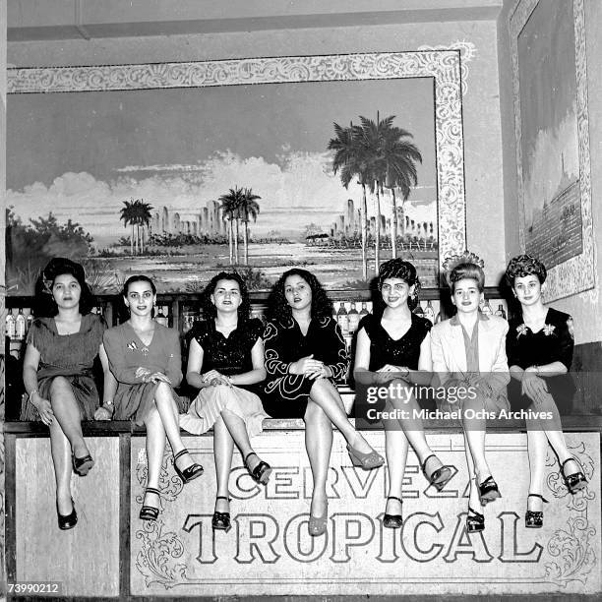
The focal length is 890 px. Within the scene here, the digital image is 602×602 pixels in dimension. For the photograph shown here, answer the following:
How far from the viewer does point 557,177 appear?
5020mm

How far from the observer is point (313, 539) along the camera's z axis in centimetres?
427

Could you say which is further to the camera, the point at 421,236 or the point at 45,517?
the point at 421,236

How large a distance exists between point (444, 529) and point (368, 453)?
1.75 ft

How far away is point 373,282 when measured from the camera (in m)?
6.31

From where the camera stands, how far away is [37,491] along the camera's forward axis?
4309mm

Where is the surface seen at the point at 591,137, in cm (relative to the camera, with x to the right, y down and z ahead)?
(144, -81, 440)

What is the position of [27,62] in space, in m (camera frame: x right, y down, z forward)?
(-2.08, -1.81, 6.75)

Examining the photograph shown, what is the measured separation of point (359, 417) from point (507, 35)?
335 centimetres

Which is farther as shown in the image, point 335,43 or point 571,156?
point 335,43

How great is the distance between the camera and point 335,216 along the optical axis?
6512 millimetres

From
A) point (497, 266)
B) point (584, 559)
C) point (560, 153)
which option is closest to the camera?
point (584, 559)

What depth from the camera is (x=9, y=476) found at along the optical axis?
4324mm

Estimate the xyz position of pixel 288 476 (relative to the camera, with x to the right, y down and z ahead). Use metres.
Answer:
(-0.06, 0.85, 4.30)

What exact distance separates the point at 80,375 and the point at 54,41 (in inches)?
127

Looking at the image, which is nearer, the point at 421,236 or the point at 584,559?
the point at 584,559

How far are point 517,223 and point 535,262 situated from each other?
168 cm

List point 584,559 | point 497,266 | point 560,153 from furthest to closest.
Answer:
1. point 497,266
2. point 560,153
3. point 584,559

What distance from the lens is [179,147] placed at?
6.64 metres

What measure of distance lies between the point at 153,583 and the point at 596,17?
3437 millimetres

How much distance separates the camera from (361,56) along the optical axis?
6562 mm

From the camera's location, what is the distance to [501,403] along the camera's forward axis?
4238 millimetres

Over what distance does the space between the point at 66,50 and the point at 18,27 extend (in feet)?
1.24
